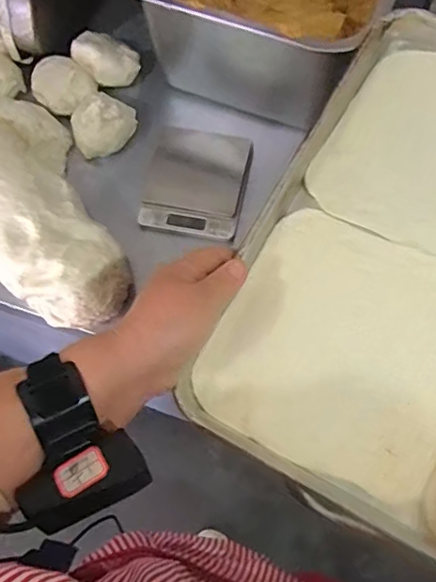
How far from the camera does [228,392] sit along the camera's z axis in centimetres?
39.4

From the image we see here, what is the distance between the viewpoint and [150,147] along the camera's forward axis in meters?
0.634

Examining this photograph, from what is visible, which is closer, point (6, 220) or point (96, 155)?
point (6, 220)

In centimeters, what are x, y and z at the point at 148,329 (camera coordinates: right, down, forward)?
(-4.4, 2.5, 34.1)

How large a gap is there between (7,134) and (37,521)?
1.410 ft

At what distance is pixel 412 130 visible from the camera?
456mm

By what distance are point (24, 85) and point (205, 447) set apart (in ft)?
3.101

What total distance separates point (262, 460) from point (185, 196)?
0.320 m

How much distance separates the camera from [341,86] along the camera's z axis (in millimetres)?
459

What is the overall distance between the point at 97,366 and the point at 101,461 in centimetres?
5.7

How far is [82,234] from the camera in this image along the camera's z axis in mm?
536

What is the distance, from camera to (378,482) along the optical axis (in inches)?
14.45

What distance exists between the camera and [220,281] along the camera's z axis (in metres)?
0.370

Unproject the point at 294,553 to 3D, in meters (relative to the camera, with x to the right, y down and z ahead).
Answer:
(0.170, 0.583, 1.186)

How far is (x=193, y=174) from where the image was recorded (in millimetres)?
588

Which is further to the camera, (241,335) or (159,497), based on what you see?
(159,497)

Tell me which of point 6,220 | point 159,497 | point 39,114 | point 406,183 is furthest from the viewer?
point 159,497

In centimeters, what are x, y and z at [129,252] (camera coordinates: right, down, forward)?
(-9.7, -4.2, 59.2)

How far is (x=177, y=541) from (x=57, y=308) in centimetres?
24.2

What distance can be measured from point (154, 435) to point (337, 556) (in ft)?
1.648

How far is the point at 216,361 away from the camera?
400mm

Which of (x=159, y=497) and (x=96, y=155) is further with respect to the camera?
(x=159, y=497)

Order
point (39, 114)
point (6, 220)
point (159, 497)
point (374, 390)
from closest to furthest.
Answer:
point (374, 390), point (6, 220), point (39, 114), point (159, 497)
